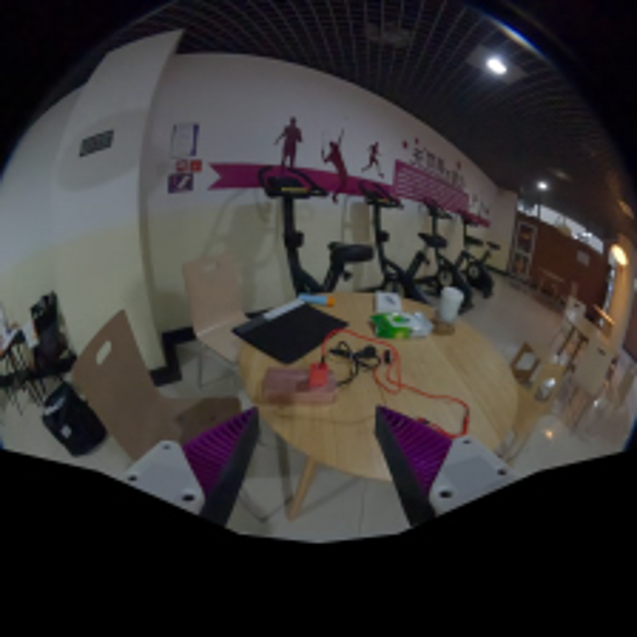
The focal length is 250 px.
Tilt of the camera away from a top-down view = 62°
